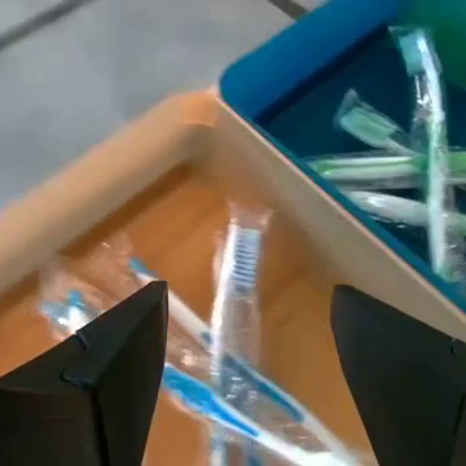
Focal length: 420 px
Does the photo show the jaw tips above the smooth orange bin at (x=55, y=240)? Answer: no
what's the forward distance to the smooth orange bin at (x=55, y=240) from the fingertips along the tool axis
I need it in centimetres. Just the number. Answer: 11.6
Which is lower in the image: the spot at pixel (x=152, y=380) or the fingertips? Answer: the spot at pixel (x=152, y=380)
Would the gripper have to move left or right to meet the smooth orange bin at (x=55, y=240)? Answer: left
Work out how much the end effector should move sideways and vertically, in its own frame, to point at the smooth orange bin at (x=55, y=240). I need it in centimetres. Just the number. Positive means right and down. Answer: -9.6, 2.4
